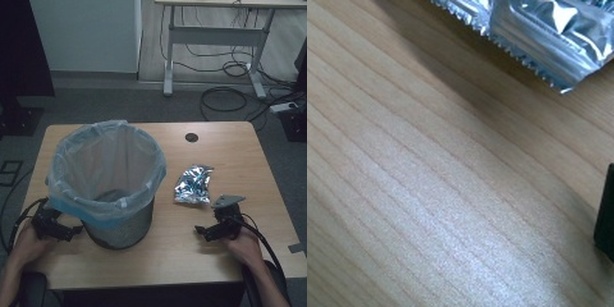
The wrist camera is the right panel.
* **distance camera to pixel <570, 264>:** 0.10m
* **depth to the foil wrapper seen at <570, 8>:** 0.09m
* **camera range to pixel <599, 188>:** 0.11m
* **pixel <583, 154> depth from viewpoint:** 0.12m
